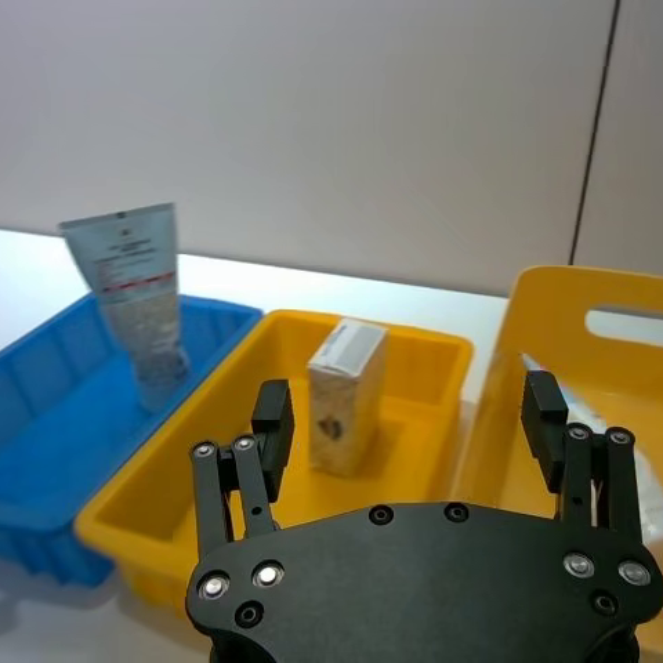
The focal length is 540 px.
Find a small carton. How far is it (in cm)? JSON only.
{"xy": [347, 369], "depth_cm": 34.6}
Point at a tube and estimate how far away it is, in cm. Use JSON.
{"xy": [123, 249], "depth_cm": 36.1}
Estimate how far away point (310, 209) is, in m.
0.640
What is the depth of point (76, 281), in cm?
65.9
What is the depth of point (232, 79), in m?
0.574
